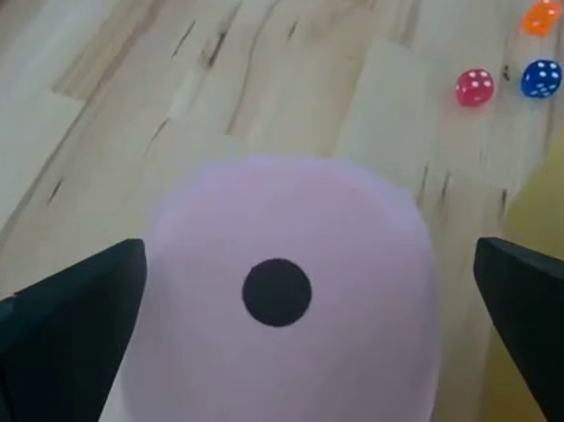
The direct distance between the red die at column 473, row 82 and the pink die at column 287, row 330 works out to 7 inches.
The camera is separated from the pink die at column 287, row 330 by 4 inches.
In this image, the depth of the red die at column 473, row 82 is roughly 9 inches.
